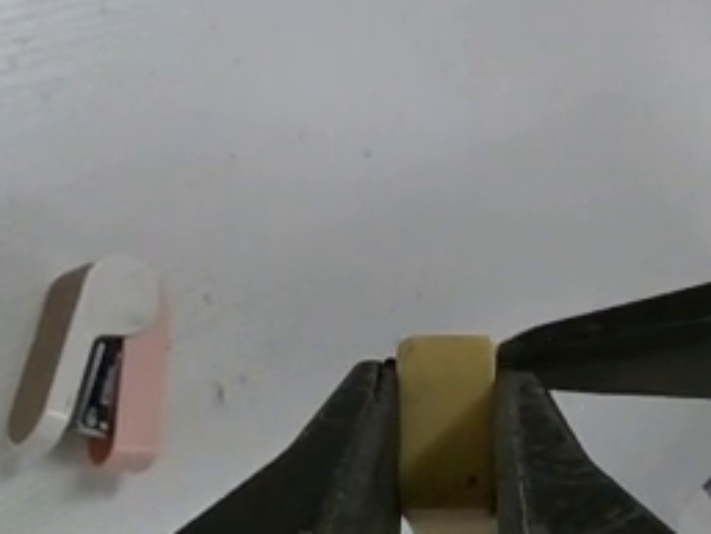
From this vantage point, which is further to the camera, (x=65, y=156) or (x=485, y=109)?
(x=485, y=109)

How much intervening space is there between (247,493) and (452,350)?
4.4cm

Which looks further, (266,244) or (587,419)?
(587,419)

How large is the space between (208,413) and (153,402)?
0.039 metres

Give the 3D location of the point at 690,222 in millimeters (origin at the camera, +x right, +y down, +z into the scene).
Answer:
(195, -26, 613)

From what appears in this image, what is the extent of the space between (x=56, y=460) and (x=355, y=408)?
0.831 feet

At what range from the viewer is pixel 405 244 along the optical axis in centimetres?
46.8

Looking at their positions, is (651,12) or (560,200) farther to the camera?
(651,12)

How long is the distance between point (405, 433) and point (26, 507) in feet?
0.807

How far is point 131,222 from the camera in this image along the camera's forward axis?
0.388 meters

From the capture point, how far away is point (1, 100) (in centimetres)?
36.7

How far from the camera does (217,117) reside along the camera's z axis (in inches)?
16.53

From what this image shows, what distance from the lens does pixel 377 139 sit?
469mm

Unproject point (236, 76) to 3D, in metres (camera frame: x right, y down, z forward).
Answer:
(-0.045, -0.074, 0.429)

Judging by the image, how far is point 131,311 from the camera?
13.91 inches

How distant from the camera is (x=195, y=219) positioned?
40.5 centimetres

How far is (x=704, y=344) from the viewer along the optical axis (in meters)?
0.147
